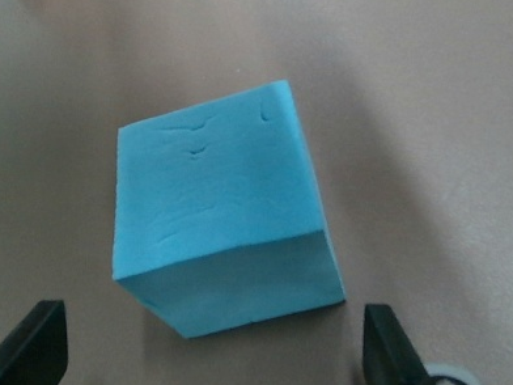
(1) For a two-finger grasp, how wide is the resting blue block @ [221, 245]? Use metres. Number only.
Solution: 0.064
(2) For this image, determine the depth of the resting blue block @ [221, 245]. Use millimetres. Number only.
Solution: 146
